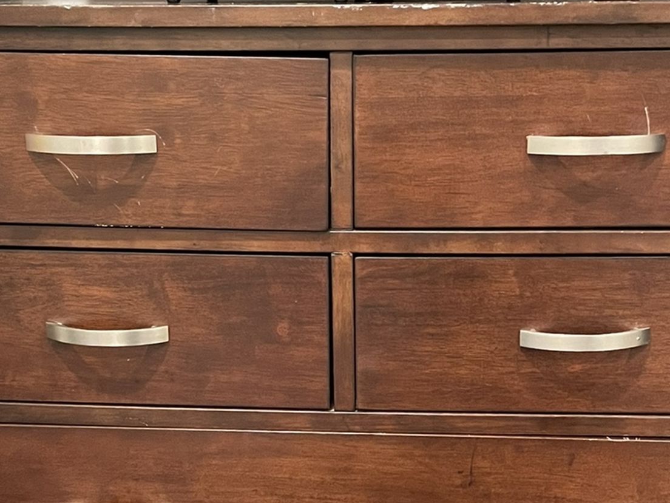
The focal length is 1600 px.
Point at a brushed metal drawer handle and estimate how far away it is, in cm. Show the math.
Location: (596, 145)
Edge pixels: (527, 145), (666, 143)
Apparent size = sqrt((666 - 527)^2 + (145 - 143)^2) = 139 px
True size: about 13.4 cm
Depth = focal length * true size / apparent size = 1600 * 13.4 / 139 = 154.2 cm
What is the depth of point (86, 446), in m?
1.684
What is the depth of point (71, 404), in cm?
167.4
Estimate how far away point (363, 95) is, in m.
1.556
